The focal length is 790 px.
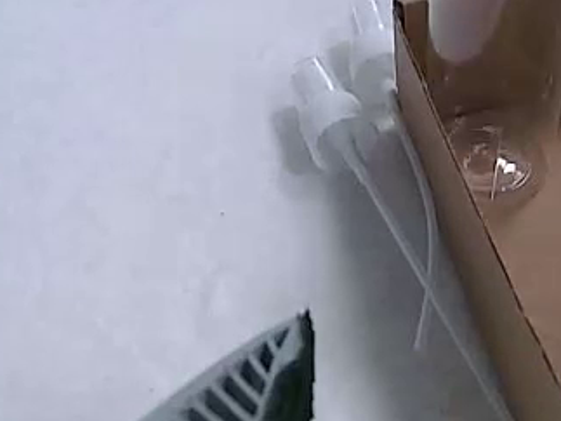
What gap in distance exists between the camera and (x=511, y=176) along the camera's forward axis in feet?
0.759

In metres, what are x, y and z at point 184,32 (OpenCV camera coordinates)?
(-0.036, -0.067, 0.299)

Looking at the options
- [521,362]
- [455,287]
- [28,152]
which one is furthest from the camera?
[28,152]

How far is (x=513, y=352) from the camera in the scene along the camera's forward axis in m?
0.184

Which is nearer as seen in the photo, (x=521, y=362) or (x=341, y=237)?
(x=521, y=362)

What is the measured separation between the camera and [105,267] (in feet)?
0.800

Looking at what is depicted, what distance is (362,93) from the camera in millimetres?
262

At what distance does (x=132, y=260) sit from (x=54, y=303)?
25 mm

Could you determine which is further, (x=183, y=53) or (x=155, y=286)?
(x=183, y=53)

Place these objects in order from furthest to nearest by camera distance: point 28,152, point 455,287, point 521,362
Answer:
point 28,152 > point 455,287 > point 521,362

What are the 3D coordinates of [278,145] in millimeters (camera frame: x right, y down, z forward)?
(-1, -22, 264)

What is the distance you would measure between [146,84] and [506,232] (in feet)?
0.448

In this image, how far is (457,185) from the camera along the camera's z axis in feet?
0.646

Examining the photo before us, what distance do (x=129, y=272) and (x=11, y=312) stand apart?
0.112 feet

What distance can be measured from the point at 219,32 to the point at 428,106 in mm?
116

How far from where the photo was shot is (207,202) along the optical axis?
0.253 m

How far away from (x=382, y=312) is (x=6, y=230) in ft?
0.392

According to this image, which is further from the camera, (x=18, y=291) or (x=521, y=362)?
(x=18, y=291)

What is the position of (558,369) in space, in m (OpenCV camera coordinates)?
(0.074, 0.043, 0.208)

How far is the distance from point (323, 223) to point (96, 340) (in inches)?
2.90

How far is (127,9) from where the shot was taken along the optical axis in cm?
30.9

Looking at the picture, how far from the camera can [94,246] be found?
0.248 meters

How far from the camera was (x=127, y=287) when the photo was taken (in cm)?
23.9
